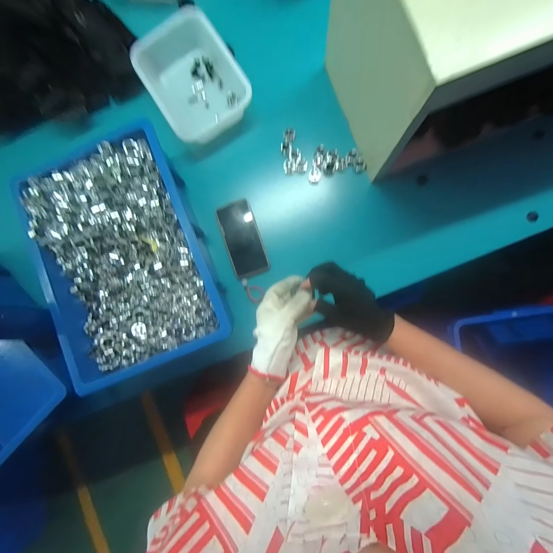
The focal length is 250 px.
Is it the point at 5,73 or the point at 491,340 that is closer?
the point at 5,73

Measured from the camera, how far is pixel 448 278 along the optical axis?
3.135 ft

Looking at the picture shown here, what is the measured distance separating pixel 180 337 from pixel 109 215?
297 millimetres

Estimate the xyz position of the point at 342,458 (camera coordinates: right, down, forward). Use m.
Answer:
(0.056, 0.155, 0.214)

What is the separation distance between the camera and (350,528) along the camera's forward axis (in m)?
0.16

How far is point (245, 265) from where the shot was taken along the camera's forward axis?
1.842ft

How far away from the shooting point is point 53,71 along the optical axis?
22.42 inches

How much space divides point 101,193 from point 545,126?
3.130 ft

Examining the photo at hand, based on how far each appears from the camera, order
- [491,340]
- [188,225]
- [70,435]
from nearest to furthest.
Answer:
[188,225]
[491,340]
[70,435]

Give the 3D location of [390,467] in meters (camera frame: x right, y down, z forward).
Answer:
(0.091, 0.152, 0.200)

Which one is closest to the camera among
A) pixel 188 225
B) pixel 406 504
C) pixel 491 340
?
pixel 406 504

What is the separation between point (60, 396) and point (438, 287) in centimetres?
116.8

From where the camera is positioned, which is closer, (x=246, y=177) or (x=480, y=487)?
(x=480, y=487)

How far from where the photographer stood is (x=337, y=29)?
48.8 cm

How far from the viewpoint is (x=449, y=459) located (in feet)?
0.63

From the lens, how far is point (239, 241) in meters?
0.56

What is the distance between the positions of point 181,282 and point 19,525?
195.0 centimetres

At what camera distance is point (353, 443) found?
0.722 feet

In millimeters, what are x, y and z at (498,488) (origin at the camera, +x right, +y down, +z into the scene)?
(157, 150, 177)

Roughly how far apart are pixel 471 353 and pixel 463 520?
93.6 cm

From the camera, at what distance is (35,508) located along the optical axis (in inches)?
54.80

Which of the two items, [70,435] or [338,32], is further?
[70,435]

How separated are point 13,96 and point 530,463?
1.06m
